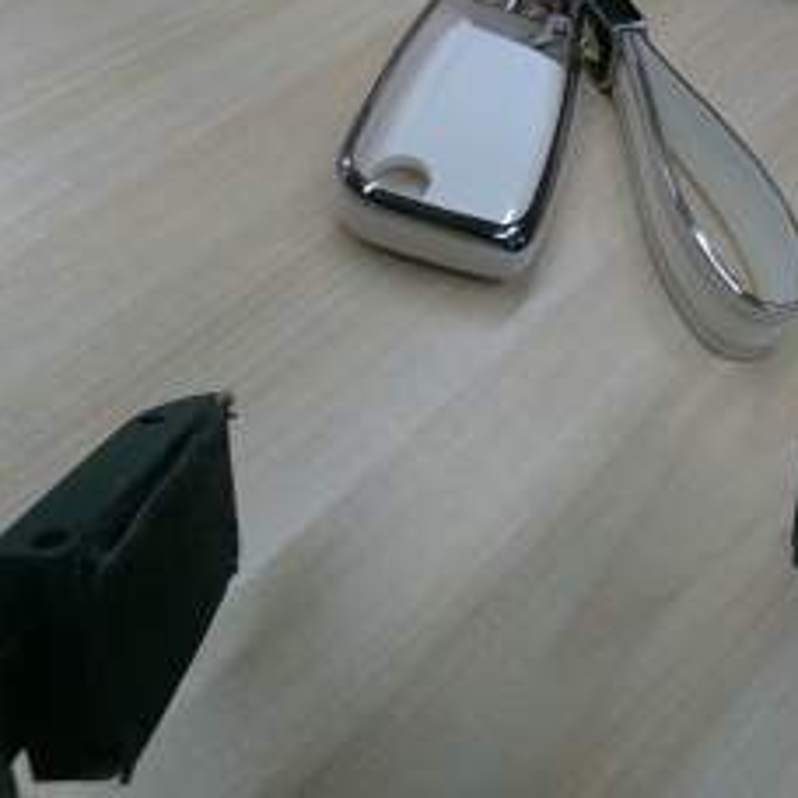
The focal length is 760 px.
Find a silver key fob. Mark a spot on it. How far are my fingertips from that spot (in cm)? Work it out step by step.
Where the fingertips would meet: pixel (523, 428), depth ≈ 11.4 cm
Silver key fob: pixel (449, 155), depth ≈ 14.6 cm
Forward = object depth - fingertip depth = 14.6 - 11.4 = 3.2 cm
Right of the fingertips ≈ -1.1 cm
Down from the fingertips ≈ -5.0 cm
Total distance = √(forward² + right² + down²) = √(3.2² + (-1.1)² + (-5.0)²) = 6.0 cm
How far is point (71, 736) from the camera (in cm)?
6.4
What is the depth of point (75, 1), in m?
0.180
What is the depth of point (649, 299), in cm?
14.6
